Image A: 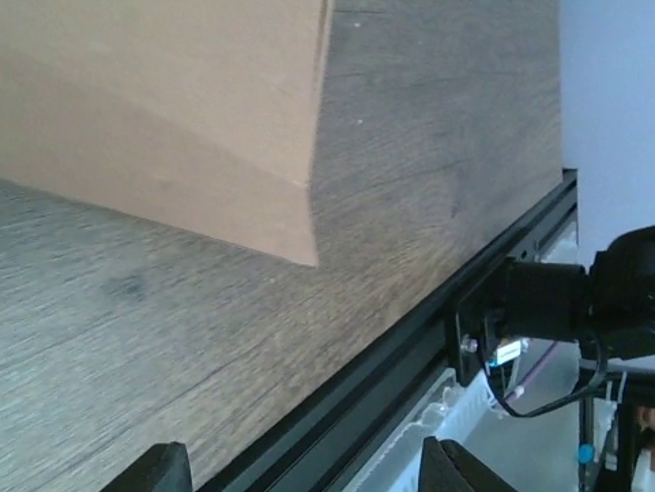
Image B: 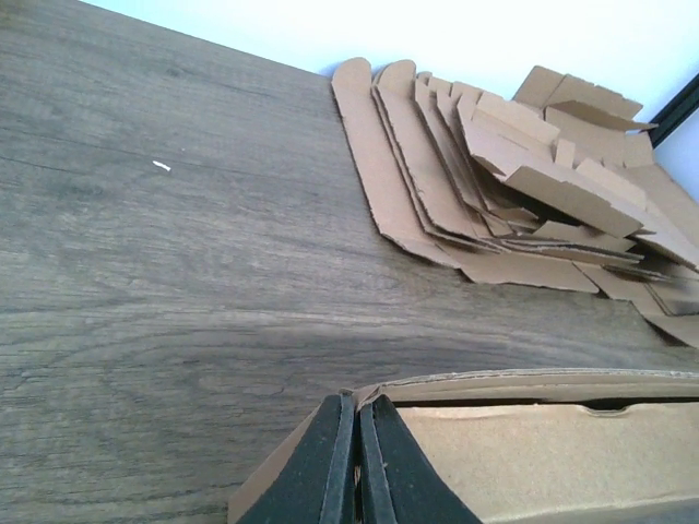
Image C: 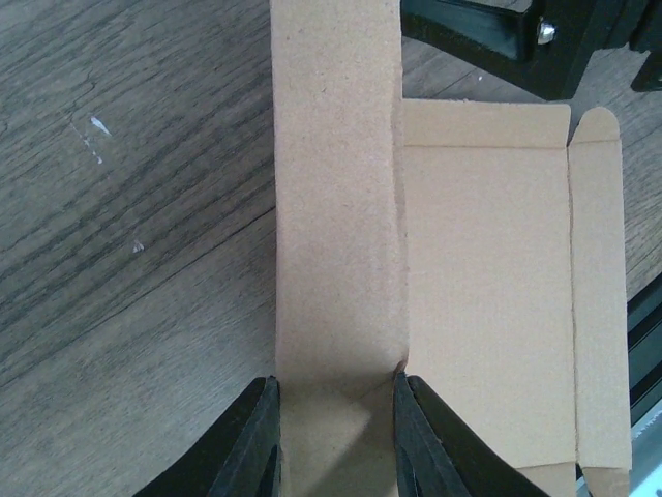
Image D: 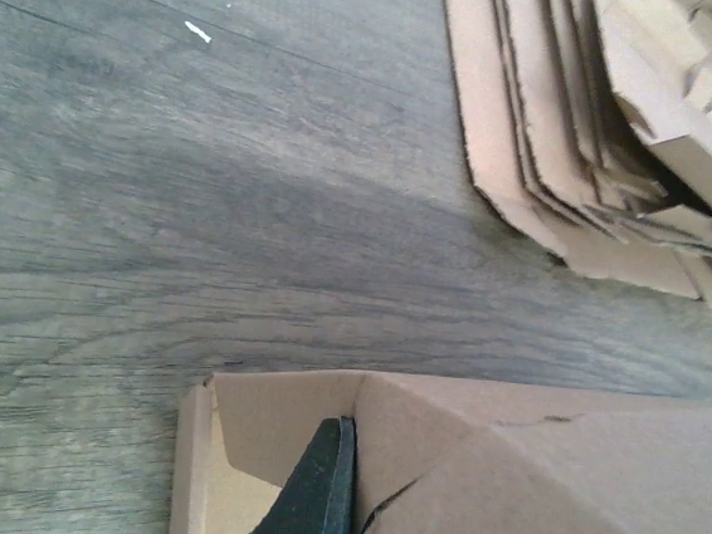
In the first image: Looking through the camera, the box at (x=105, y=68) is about 17.0 centimeters away.
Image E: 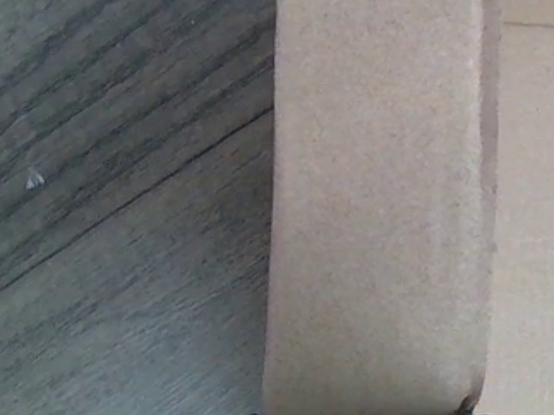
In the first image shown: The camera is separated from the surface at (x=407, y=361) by 34.2 centimeters.
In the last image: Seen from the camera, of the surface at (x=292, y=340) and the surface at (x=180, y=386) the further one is the surface at (x=180, y=386).
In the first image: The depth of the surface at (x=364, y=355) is 30.4 centimeters.
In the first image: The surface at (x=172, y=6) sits 19.0 centimeters from the camera.
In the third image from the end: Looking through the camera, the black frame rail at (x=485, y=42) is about 11.6 centimeters away.
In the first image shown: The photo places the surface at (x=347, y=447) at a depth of 28.6 centimeters.
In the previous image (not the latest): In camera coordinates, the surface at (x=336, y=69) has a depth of 29.0 centimeters.
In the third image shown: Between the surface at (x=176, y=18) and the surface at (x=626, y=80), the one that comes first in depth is the surface at (x=176, y=18).
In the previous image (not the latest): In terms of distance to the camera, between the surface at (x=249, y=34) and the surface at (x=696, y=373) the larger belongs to the surface at (x=696, y=373).
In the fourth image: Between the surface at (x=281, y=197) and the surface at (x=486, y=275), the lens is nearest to the surface at (x=281, y=197).
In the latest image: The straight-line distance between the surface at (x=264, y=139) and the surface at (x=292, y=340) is 13.6 centimeters.
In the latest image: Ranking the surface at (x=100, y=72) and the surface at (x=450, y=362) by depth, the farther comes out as the surface at (x=100, y=72).
